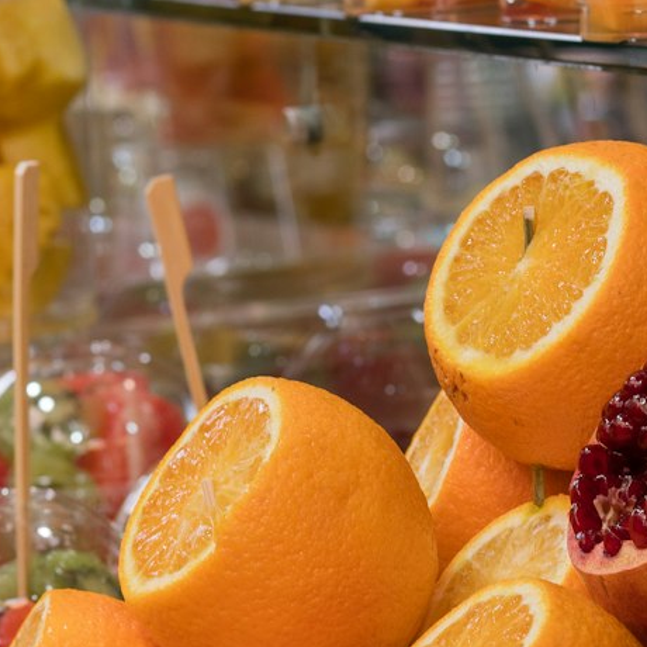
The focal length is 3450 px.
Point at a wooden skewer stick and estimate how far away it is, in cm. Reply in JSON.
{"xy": [21, 352], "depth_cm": 97.6}
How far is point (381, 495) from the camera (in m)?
0.861
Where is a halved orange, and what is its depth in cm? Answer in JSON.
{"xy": [575, 289], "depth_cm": 84.8}
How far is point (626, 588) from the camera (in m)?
0.789
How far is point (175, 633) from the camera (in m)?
0.869
